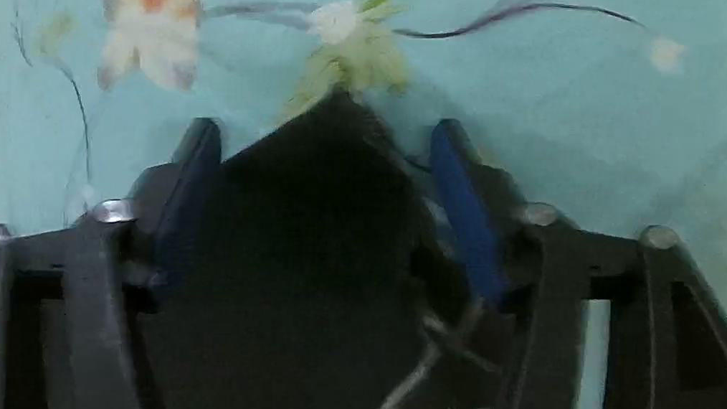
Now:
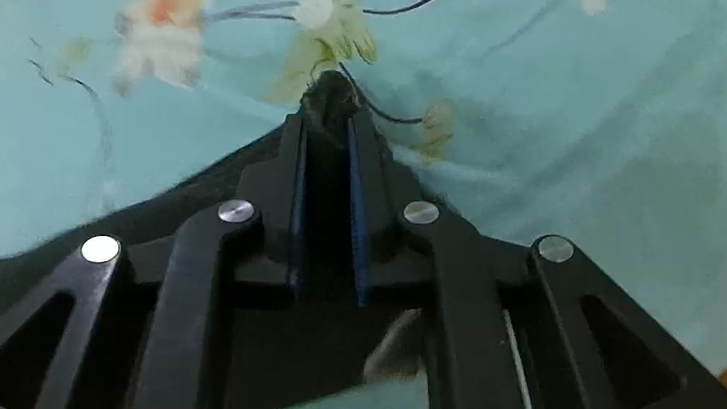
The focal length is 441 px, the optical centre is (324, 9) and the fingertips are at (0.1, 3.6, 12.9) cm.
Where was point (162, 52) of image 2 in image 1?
[152, 44]
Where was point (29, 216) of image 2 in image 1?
[3, 205]
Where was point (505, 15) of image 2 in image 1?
[563, 59]
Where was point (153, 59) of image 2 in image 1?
[141, 51]
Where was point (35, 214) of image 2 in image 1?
[10, 204]
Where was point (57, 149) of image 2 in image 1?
[35, 138]
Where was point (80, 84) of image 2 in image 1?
[62, 68]
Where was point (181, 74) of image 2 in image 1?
[173, 74]
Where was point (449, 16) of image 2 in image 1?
[497, 51]
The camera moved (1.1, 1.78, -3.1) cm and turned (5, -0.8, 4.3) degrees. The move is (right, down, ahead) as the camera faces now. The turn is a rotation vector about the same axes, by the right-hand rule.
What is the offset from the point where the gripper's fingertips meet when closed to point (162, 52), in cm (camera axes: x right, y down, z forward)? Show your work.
In image 1: (152, 44)
Lens distortion: small
Corrected for the turn = (152, 44) rotated by (-5, 0.8, -4.3) degrees = (162, 95)
Parallax in y = 95 - 52 = 43 px
Pixels from centre = 95 - 9 = 86 px
Depth = (focal length * move down - pixels from centre * move ahead) / parallax = (441 * 1.78 - 86 * (-3.1)) / 43 = (784.98 - (-266.6)) / 43 = 1051.58 / 43 = 24.5 cm
Right of the camera: about -9.4 cm
Down from the camera: about 2.5 cm
From the fingertips = (right, down, depth) - fingertips = (-9.4, 2.5, 24.5) - (0.1, 3.6, 12.9) = (-9.5, -1.1, 11.6) cm
Would closing now pinch that exact spot? no
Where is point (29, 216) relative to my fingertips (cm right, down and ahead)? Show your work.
In image 1: (3, 205)
Lens distortion: too large to triangulate
Depth: about 23.2 cm
Right of the camera: about -20.7 cm
Down from the camera: about 14.5 cm
From the fingertips = (right, down, depth) - fingertips = (-20.7, 14.5, 23.2) - (0.1, 3.6, 12.9) = (-20.8, 10.9, 10.3) cm
Would closing now pinch that exact spot? no
